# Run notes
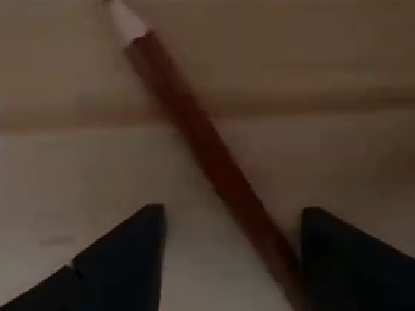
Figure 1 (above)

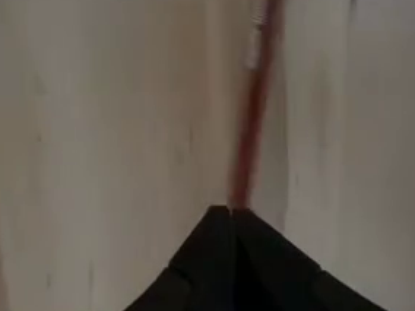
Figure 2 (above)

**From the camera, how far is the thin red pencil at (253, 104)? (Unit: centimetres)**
16.2

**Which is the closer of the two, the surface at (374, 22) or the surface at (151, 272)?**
surface at (374, 22)

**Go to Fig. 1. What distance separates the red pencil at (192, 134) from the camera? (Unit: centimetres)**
10.0

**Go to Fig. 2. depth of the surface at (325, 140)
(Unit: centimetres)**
16.5

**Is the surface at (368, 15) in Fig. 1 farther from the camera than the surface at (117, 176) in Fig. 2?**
no

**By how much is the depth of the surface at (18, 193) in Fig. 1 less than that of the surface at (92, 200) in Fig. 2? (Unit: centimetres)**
7.3

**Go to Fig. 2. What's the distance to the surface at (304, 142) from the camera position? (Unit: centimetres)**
16.5

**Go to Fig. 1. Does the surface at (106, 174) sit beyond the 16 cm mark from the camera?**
no

